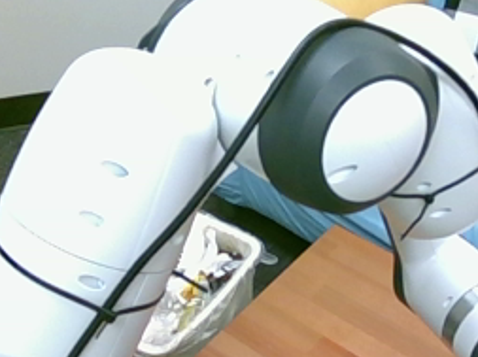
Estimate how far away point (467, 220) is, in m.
0.550
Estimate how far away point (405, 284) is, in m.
0.780
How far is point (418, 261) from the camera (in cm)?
75.8
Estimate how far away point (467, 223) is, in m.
0.553
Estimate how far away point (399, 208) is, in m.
0.562
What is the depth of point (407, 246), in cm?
73.0
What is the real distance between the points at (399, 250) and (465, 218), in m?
0.193
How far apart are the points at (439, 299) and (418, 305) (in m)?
0.030
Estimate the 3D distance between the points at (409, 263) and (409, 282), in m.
0.025
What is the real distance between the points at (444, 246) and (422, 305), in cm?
6.5
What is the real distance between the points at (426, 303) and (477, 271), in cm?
6.0
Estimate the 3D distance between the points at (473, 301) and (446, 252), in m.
0.068
